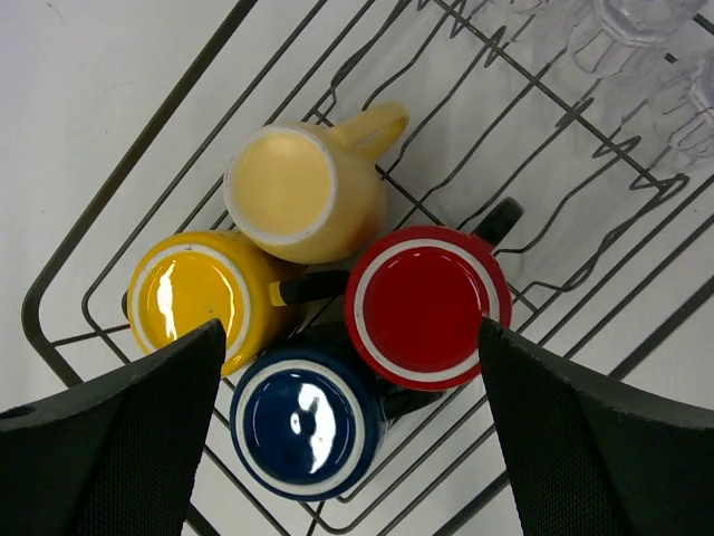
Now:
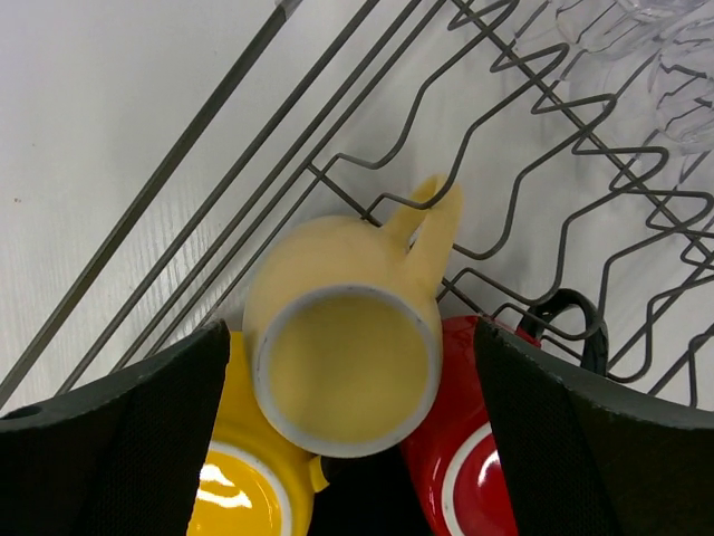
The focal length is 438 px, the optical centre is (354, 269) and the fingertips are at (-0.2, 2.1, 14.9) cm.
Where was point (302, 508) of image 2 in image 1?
[259, 307]
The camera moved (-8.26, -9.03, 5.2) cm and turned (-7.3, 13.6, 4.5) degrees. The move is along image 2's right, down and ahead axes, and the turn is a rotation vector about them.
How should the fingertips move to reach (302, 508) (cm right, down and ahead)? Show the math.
In image 1: (259, 307)
Lens distortion: small
Without the rotation = (259, 307) rotated by (7.3, -13.6, -4.5) degrees = (144, 264)
Shift in y = 264 - 508 = -244 px
Pixels from centre = 264 - 269 = -5 px
Depth = (focal length * move down - pixels from centre * move ahead) / shift = (438 * (-9.03) - (-5) * 5.2) / (-244) = (-3955.14 - (-26)) / (-244) = -3929.14 / (-244) = 16.1 cm
Right of the camera = (x - centre x) * depth / focal length = (302 - 354) * 16.1 / 438 = -1.9 cm
Down from the camera = (y - centre y) * depth / focal length = (508 - 269) * 16.1 / 438 = 8.8 cm
Offset = (right, down, depth) - fingertips = (-1.9, 8.8, 16.1) - (-0.2, 2.1, 14.9) = (-1.7, 6.7, 1.2) cm
Is that point where the fingertips would close? no
